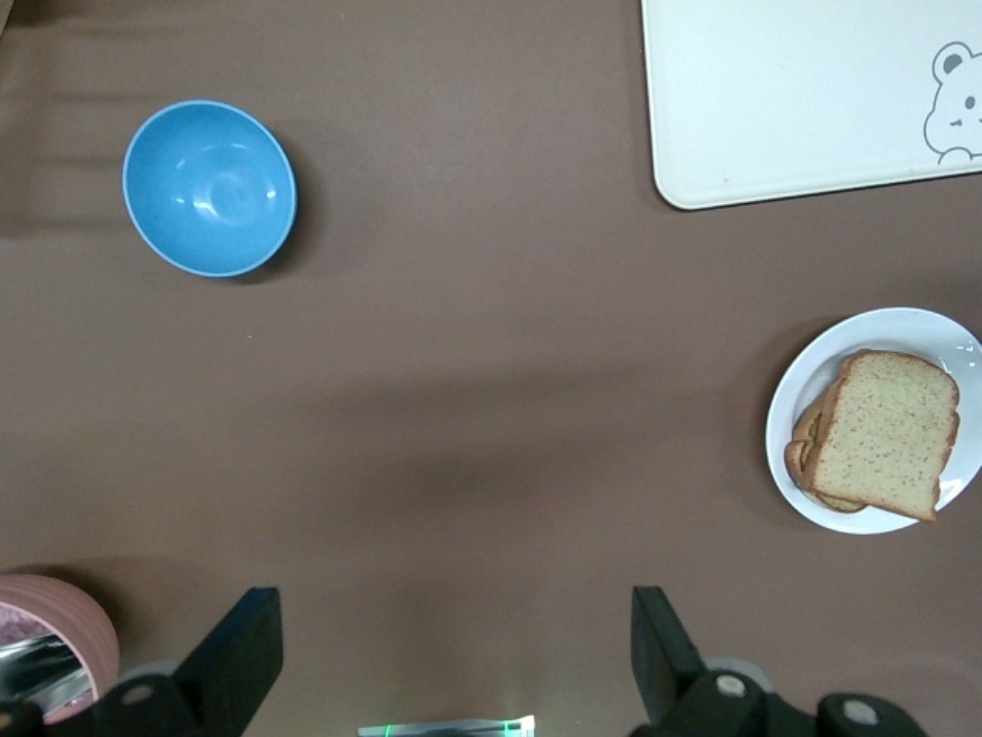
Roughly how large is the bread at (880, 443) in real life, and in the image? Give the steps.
Real size ~ 13.9 cm
Edge pixels: (865, 503), (903, 353)
Size in the image = sqrt((903 - 865)**2 + (503 - 353)**2) = 155 px
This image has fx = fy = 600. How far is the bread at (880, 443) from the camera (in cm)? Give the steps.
Distance from the camera = focal length * real size / size in the image = 600 * 13.9 / 155 = 53.8 cm
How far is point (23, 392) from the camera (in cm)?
55.1
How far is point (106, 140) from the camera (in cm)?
50.6
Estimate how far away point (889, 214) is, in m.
0.54
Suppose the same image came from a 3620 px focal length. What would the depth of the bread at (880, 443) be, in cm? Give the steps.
Distance from the camera = focal length * real size / size in the image = 3620 * 13.9 / 155 = 324.6 cm
